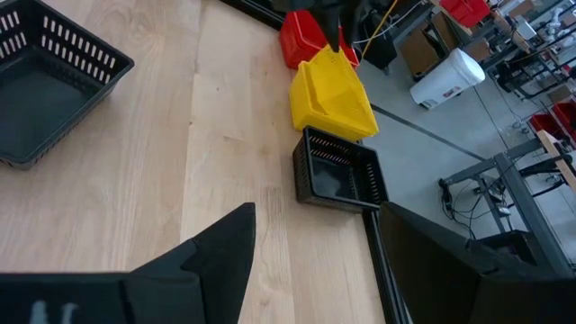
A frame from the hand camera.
After a 92 centimetres push forward along its pointing axis, is the end effector still shy of the black basket at column 337, row 166?
No
After a 80 centimetres push forward along its pointing axis, is the end effector still shy of the yellow basket at column 338, row 113?
No
Operator check: the yellow basket at column 338, row 113 left or right of TCP?
Right
Is the black basket at column 337, row 166 right of the gripper or left of it?
Right
